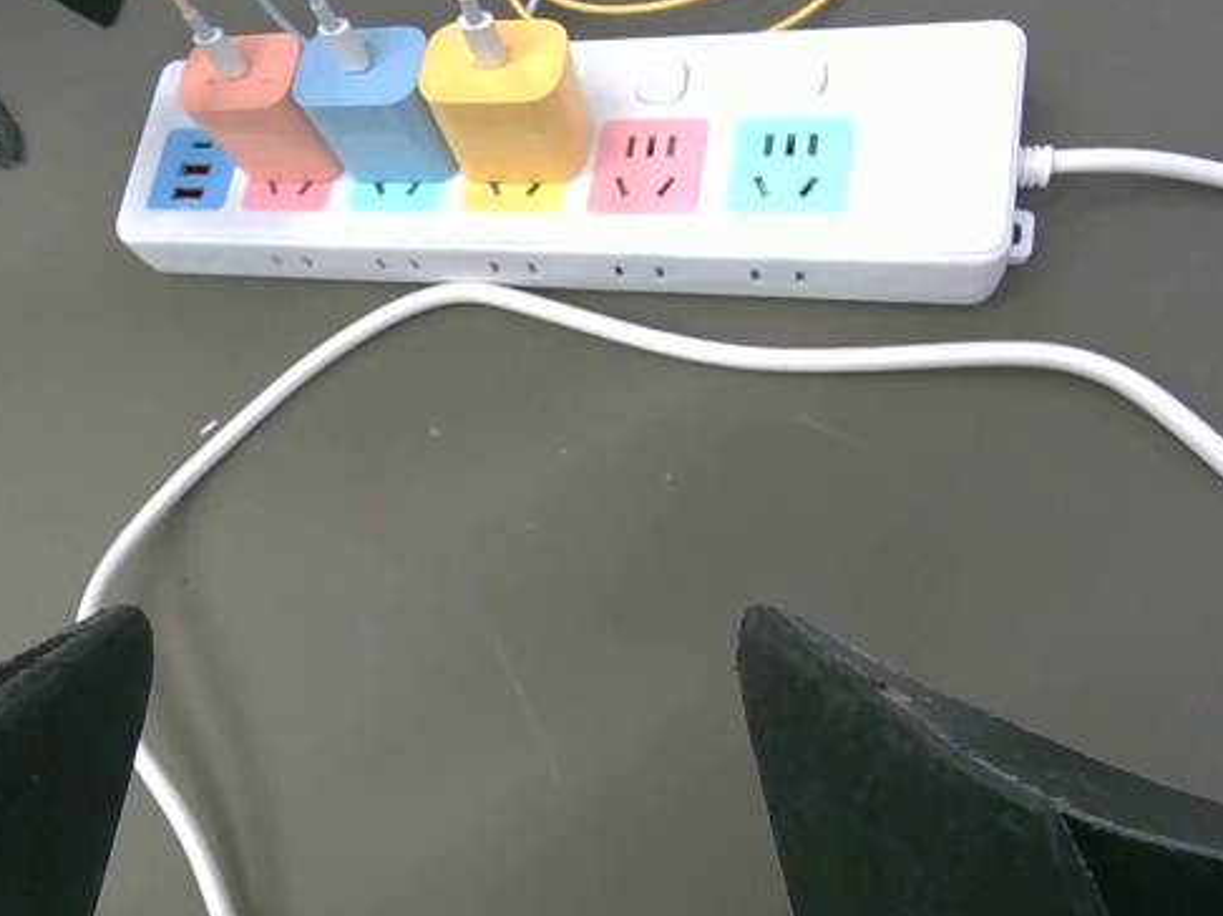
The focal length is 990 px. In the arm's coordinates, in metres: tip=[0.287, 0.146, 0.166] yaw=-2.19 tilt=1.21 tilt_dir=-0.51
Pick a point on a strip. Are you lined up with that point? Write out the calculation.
Strip: pixel (919, 66)
Going straight down, the gripper lands at: (595, 727)
Error right in the image ≈ 0.107 m
Error up in the image ≈ 0.181 m
Image right, in the arm's axes = (cos(yaw), sin(yaw)) = (cos(-2.19), sin(-2.19)) = (-0.580, -0.814)
Image up, in the arm's axes = (-sin(yaw), cos(yaw)) = (0.814, -0.580)
Move = error right × image right + error up × image up = 0.107 × (-0.580, -0.814) + 0.181 × (0.814, -0.580) = (0.085, -0.192) m
Target = tip + move = (0.287, 0.146) + (0.085, -0.192) = (0.372, -0.046) m
Distance to move = √(0.085² + (-0.192)²) = 0.210 m
Lined up (within 0.02 m)? 0.210 ≥ 0.02, so no
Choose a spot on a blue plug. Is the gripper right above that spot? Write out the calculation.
Blue plug: pixel (373, 104)
Going straight down, the gripper lands at: (595, 727)
Error right in the image ≈ -0.049 m
Error up in the image ≈ 0.175 m
Image right, in the arm's axes = (cos(yaw), sin(yaw)) = (cos(-2.19), sin(-2.19)) = (-0.580, -0.814)
Image up, in the arm's axes = (-sin(yaw), cos(yaw)) = (0.814, -0.580)
Move = error right × image right + error up × image up = -0.049 × (-0.580, -0.814) + 0.175 × (0.814, -0.580) = (0.171, -0.062) m
Target = tip + move = (0.287, 0.146) + (0.171, -0.062) = (0.458, 0.084) m
Distance to move = √(0.171² + (-0.062)²) = 0.182 m
Lined up (within 0.02 m)? 0.182 ≥ 0.02, so no
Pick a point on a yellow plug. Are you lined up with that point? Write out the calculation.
Yellow plug: pixel (509, 96)
Going straight down, the gripper lands at: (595, 727)
Error right in the image ≈ -0.007 m
Error up in the image ≈ 0.166 m
Image right, in the arm's axes = (cos(yaw), sin(yaw)) = (cos(-2.19), sin(-2.19)) = (-0.580, -0.814)
Image up, in the arm's axes = (-sin(yaw), cos(yaw)) = (0.814, -0.580)
Move = error right × image right + error up × image up = -0.007 × (-0.580, -0.814) + 0.166 × (0.814, -0.580) = (0.139, -0.091) m
Target = tip + move = (0.287, 0.146) + (0.139, -0.091) = (0.426, 0.055) m
Distance to move = √(0.139² + (-0.091)²) = 0.166 m
Lined up (within 0.02 m)? 0.166 ≥ 0.02, so no
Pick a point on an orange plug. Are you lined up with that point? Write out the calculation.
Orange plug: pixel (260, 111)
Going straight down, the gripper lands at: (595, 727)
Error right in the image ≈ -0.087 m
Error up in the image ≈ 0.184 m
Image right, in the arm's axes = (cos(yaw), sin(yaw)) = (cos(-2.19), sin(-2.19)) = (-0.580, -0.814)
Image up, in the arm's axes = (-sin(yaw), cos(yaw)) = (0.814, -0.580)
Move = error right × image right + error up × image up = -0.087 × (-0.580, -0.814) + 0.184 × (0.814, -0.580) = (0.200, -0.036) m
Target = tip + move = (0.287, 0.146) + (0.200, -0.036) = (0.487, 0.110) m
Distance to move = √(0.200² + (-0.036)²) = 0.203 m
Lined up (within 0.02 m)? 0.203 ≥ 0.02, so no
